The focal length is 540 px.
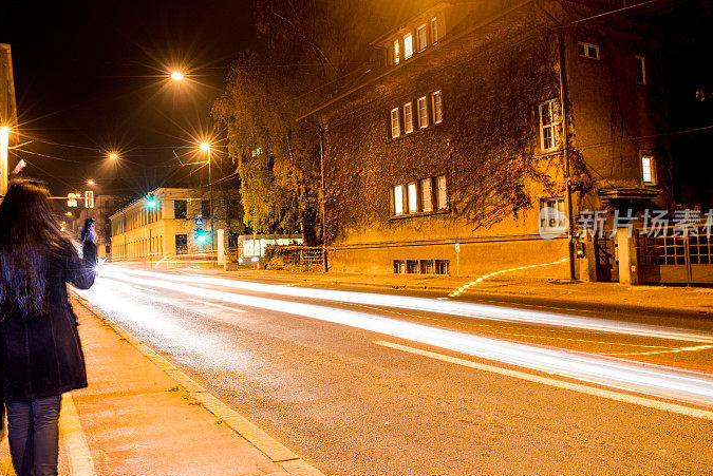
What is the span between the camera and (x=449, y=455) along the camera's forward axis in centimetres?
421

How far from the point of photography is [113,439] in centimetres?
454

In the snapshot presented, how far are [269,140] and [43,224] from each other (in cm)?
3041

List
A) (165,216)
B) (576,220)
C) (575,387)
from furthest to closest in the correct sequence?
(165,216) → (576,220) → (575,387)

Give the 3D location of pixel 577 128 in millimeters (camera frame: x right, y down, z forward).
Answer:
(7623, -3799, 18810)

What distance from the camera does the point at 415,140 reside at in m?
26.0

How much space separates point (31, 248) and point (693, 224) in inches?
691

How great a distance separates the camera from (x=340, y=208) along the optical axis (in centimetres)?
3208

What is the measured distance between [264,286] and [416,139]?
393 inches

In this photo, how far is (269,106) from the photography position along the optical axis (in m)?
32.3

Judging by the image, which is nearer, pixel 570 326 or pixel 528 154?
pixel 570 326

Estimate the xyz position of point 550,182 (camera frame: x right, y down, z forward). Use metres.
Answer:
(6.80, -1.97, 19.10)

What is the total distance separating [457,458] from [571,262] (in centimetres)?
1543

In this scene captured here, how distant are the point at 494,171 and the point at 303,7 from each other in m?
18.8

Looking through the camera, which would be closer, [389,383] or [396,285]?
[389,383]

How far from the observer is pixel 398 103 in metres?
27.3

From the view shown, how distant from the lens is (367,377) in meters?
6.73

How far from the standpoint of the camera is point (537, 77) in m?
19.6

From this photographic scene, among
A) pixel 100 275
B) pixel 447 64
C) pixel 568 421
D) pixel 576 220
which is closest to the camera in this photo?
pixel 568 421

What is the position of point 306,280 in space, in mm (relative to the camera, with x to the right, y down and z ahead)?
(-2487, 2107, 27339)

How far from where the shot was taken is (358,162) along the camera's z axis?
99.7 ft

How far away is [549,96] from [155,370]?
55.3 ft
